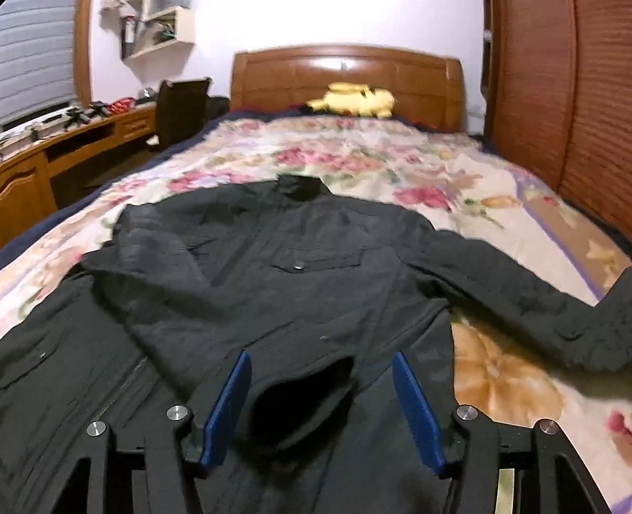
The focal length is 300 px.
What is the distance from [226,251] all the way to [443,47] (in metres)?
1.84

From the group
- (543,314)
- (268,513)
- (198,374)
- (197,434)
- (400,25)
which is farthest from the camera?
(400,25)

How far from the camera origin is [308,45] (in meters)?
1.49

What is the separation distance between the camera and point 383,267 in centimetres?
32.8

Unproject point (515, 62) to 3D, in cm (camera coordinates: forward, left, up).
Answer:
(86.4, -85.1, 85.9)

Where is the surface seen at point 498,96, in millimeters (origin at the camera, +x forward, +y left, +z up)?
(1100, -880, 799)

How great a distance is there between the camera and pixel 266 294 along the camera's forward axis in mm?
298

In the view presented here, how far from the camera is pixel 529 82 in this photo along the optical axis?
783 mm

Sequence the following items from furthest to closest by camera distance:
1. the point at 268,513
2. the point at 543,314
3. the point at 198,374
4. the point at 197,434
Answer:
the point at 543,314
the point at 198,374
the point at 268,513
the point at 197,434

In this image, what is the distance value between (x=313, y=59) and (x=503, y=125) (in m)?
1.13

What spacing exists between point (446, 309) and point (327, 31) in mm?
1856

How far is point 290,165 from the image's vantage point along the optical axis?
786mm

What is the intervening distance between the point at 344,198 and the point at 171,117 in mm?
1114

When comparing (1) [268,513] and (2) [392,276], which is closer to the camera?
(1) [268,513]

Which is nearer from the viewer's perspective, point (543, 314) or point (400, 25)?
point (543, 314)

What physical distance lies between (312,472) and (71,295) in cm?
37.2

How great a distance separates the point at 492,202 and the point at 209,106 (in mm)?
1530

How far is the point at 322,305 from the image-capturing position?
0.943 ft

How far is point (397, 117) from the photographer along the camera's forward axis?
1403mm

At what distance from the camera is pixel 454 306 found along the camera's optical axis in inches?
11.22

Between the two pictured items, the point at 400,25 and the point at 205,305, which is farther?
the point at 400,25

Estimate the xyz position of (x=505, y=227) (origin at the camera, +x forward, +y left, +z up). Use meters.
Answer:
(0.441, -0.328, 0.056)

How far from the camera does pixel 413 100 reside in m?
1.50
